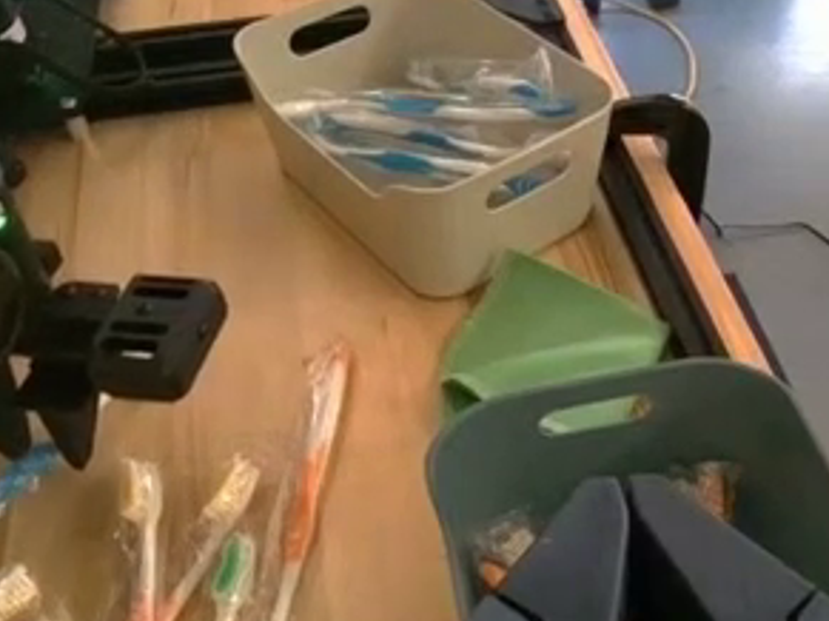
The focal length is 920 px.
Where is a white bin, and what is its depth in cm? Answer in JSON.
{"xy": [437, 235], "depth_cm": 46.0}
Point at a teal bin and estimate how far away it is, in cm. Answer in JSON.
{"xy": [716, 411], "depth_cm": 37.2}
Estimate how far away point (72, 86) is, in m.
0.573
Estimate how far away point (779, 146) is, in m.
1.972
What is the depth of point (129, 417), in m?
0.440
